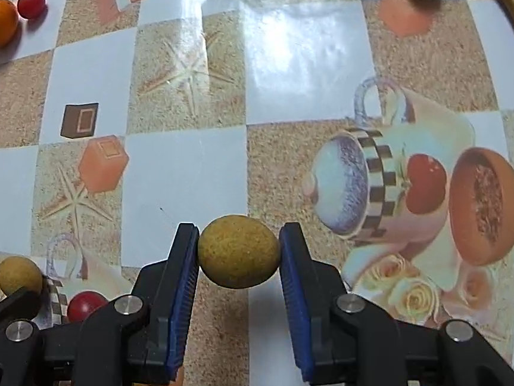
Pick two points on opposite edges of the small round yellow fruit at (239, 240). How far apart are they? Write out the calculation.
Real size ≈ 2.3 cm
Opposite edges: (239, 215), (239, 288)
Size in pixels = 288 - 215 = 73 px
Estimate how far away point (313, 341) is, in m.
0.066
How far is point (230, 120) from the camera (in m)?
0.172
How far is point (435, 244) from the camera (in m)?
0.136
